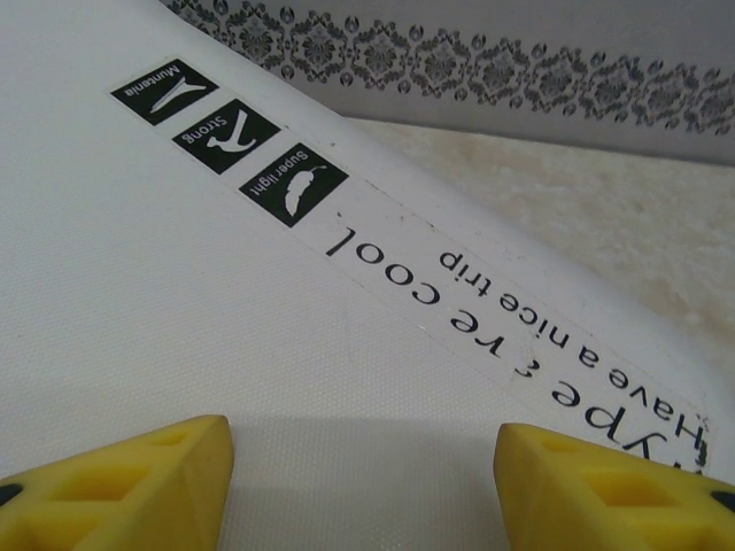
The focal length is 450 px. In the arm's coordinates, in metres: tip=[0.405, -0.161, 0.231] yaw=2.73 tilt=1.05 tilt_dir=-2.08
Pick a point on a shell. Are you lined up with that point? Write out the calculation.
Shell: pixel (172, 286)
Spot straight below the gripper: (352, 459)
Error right in the image ≈ -0.050 m
Error up in the image ≈ 0.042 m
Image right, in the arm's axes = (cos(yaw), sin(yaw)) = (cos(2.73), sin(2.73)) = (-0.916, 0.400)
Image up, in the arm's axes = (-sin(yaw), cos(yaw)) = (-0.400, -0.916)
Move = error right × image right + error up × image up = -0.050 × (-0.916, 0.400) + 0.042 × (-0.400, -0.916) = (0.029, -0.058) m
Target = tip + move = (0.405, -0.161) + (0.029, -0.058) = (0.434, -0.219) m
Length of the move = √(0.029² + (-0.058)²) = 0.065 m
Lined up (within 0.02 m)? 0.065 ≥ 0.02, so no
